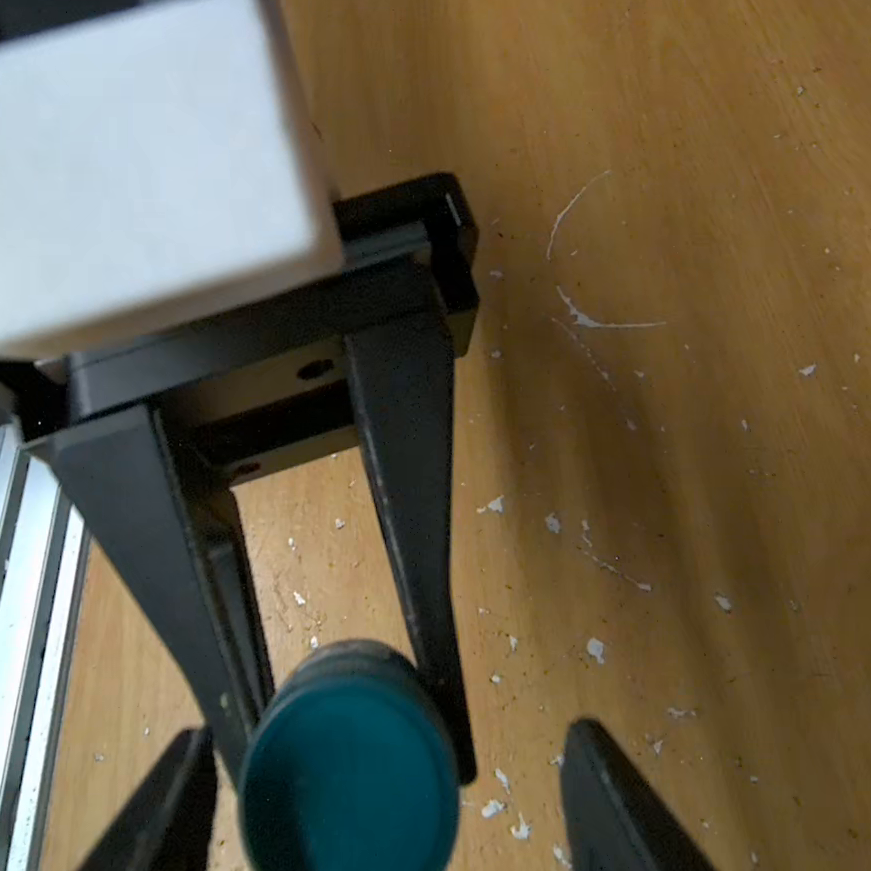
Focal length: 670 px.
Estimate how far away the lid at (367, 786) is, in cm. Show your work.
Real size: about 3.1 cm
Endpoints: (238, 806), (455, 774)
Size in the image = sqrt((455 - 238)^2 + (806 - 774)^2) = 219 px
Distance from the camera = focal length * real size / size in the image = 670 * 3.1 / 219 = 9.5 cm
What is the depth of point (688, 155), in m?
0.367
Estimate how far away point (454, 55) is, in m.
0.442
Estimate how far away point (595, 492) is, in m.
0.295
